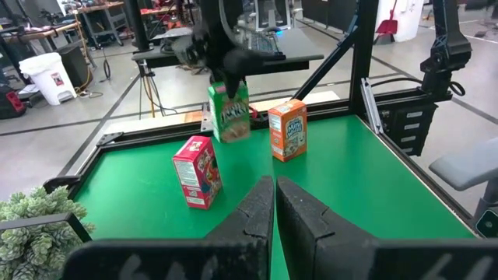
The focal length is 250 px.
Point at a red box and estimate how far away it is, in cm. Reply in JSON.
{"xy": [194, 159], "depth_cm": 42.1}
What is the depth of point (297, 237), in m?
0.071
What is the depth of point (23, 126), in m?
3.014
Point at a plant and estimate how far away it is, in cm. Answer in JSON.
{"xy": [36, 246], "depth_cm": 32.2}
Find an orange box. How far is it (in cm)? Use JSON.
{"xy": [288, 113], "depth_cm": 51.9}
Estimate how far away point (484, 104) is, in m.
2.211
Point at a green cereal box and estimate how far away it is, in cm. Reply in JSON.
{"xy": [229, 109], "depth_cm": 50.4}
